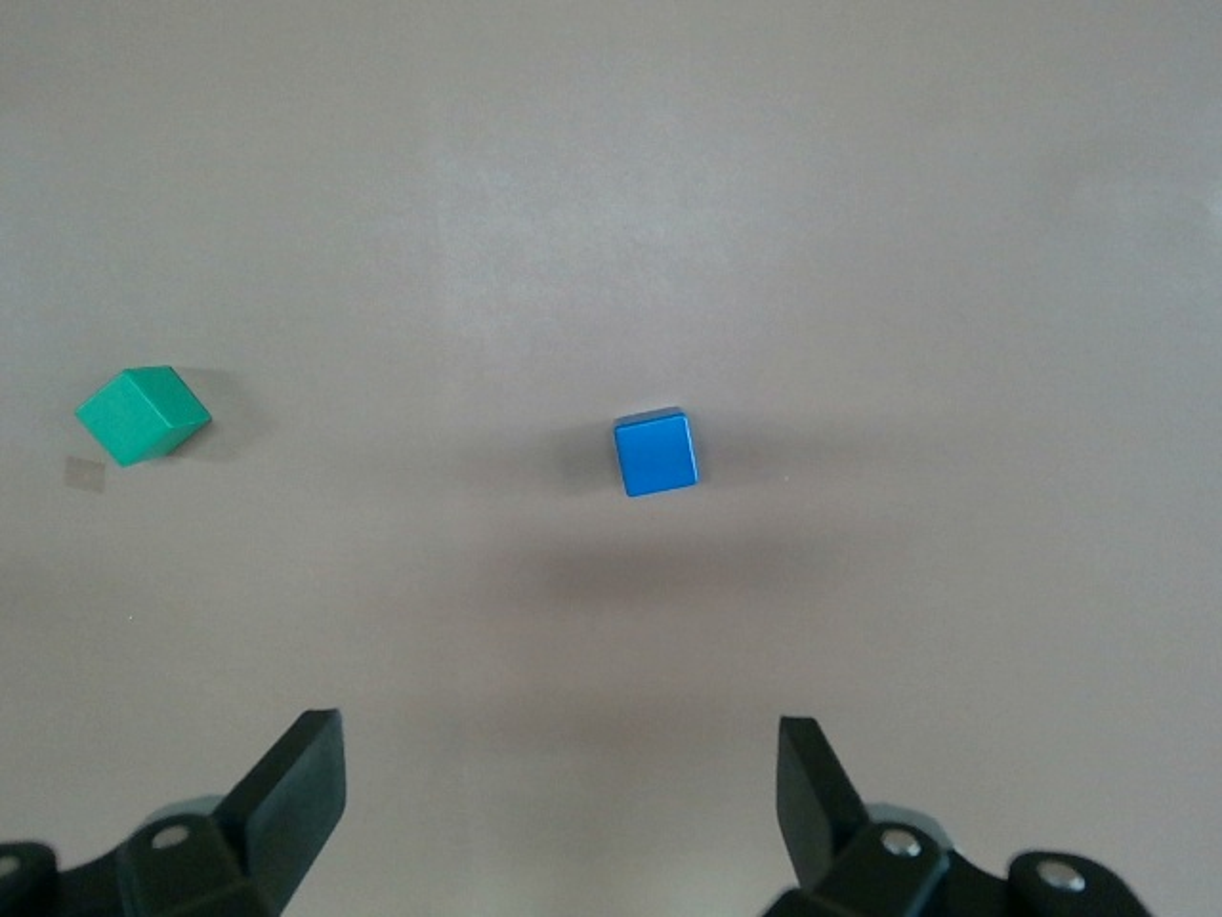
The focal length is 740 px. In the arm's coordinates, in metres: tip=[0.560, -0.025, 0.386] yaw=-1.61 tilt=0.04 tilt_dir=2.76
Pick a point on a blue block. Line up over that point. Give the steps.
Blue block: pixel (655, 447)
Going straight down, the gripper lands at: (603, 460)
Error right in the image ≈ 0.036 m
Error up in the image ≈ 0.015 m
Image right, in the arm's axes = (cos(yaw), sin(yaw)) = (cos(-1.61), sin(-1.61)) = (-0.039, -0.999)
Image up, in the arm's axes = (-sin(yaw), cos(yaw)) = (0.999, -0.039)
Move = error right · image right + error up · image up = 0.036 · (-0.039, -0.999) + 0.015 · (0.999, -0.039) = (0.014, -0.037) m
Target = tip + move = (0.560, -0.025) + (0.014, -0.037) = (0.574, -0.062) m
Length of the move = √(0.014² + (-0.037)²) = 0.040 m
Already lined up (within 0.02 m)? 0.040 ≥ 0.02, so no
